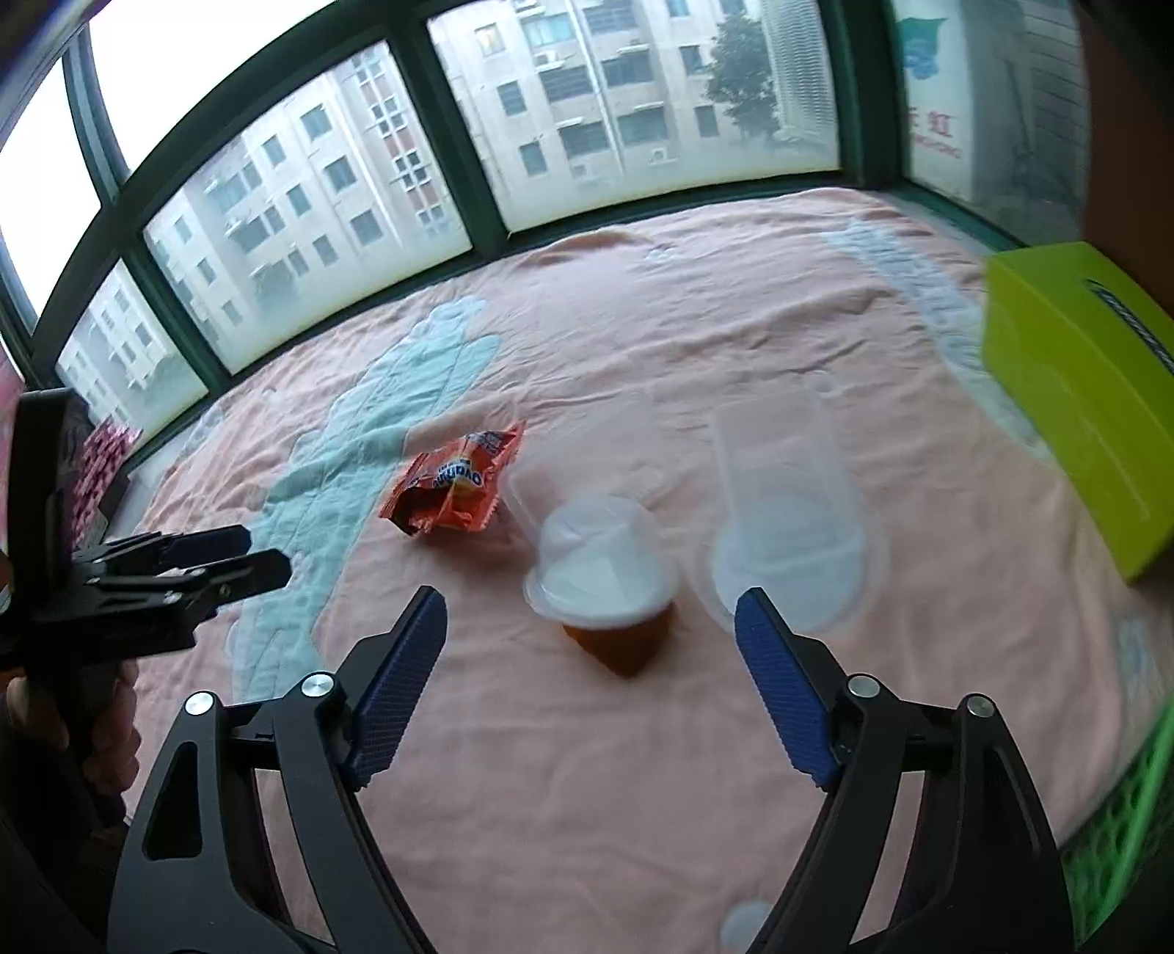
Prompt: Does the width of the white lid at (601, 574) exceed 20 centimetres?
A. Yes B. No
Response: B. No

Prompt: What displacement of the white lid at (601, 574), in camera-frame left/right, up/down and forward/back, would make it coincide with the orange snack wrapper at (450, 485)?
A. 7.9 centimetres to the left, 3.9 centimetres down, 3.1 centimetres forward B. 7.9 centimetres to the right, 3.9 centimetres down, 3.1 centimetres forward C. 7.9 centimetres to the right, 3.9 centimetres up, 3.1 centimetres forward D. 7.9 centimetres to the left, 3.9 centimetres up, 3.1 centimetres forward
Response: D. 7.9 centimetres to the left, 3.9 centimetres up, 3.1 centimetres forward

